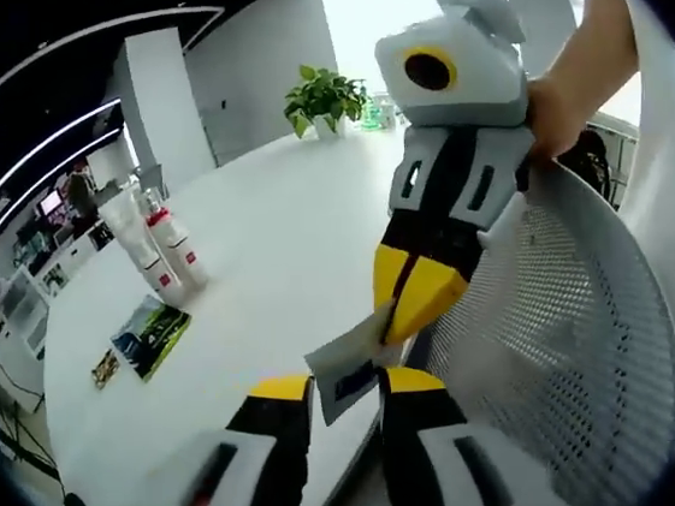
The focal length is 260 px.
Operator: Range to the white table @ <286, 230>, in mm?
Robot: 431
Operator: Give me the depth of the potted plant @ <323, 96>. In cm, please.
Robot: 88.0
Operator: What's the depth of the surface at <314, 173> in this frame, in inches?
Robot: 26.4
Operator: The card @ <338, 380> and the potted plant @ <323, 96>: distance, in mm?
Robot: 1039
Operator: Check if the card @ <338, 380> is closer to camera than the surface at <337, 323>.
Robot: Yes
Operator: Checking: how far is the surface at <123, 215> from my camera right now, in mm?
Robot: 250
